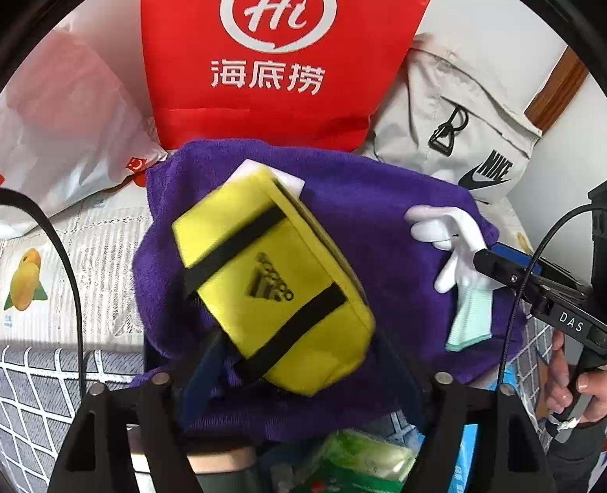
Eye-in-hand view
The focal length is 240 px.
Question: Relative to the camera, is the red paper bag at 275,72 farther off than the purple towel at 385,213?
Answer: no

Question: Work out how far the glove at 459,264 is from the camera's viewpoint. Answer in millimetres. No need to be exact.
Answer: 187

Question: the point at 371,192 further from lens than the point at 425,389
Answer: yes

